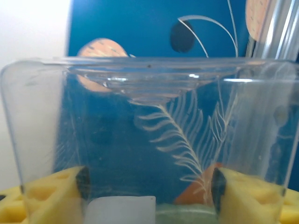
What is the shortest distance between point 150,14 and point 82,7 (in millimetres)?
65

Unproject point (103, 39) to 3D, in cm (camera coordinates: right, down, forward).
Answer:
(-4.1, -6.6, 16.5)

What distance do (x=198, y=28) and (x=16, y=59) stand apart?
18.5 centimetres

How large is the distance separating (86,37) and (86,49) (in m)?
0.010

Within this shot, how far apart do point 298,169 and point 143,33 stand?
26.9 centimetres

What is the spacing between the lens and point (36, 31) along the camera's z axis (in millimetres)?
140

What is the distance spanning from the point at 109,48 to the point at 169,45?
0.067 m

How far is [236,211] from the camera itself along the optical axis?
0.235ft

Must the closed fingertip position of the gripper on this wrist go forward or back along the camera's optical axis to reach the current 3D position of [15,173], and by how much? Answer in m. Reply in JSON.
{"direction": "forward", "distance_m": 0.061}

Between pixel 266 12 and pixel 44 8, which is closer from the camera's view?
pixel 44 8

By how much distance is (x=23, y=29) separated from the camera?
0.446ft

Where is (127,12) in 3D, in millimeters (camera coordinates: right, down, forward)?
(-20, -93, 170)

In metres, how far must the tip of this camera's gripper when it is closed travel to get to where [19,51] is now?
0.134

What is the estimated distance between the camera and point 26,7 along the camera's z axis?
0.134 metres

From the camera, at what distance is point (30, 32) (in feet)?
0.454

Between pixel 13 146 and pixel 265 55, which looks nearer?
pixel 13 146

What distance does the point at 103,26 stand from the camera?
0.162 m

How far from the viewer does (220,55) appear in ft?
0.785

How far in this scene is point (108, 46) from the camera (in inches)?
6.64

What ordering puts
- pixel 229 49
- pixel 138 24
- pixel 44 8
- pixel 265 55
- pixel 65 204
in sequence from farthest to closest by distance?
1. pixel 265 55
2. pixel 229 49
3. pixel 138 24
4. pixel 44 8
5. pixel 65 204

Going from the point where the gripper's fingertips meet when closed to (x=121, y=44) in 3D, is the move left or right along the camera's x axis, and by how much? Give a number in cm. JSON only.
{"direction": "left", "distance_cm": 2.7}

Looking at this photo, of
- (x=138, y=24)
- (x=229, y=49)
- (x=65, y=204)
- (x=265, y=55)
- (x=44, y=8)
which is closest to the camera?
(x=65, y=204)

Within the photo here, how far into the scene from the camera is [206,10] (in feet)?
0.698

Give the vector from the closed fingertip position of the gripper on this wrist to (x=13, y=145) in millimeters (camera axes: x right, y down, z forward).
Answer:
(-111, -6, 53)

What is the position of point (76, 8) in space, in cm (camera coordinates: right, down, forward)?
(-5.9, -8.5, 14.9)

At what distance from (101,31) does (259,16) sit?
0.760 feet
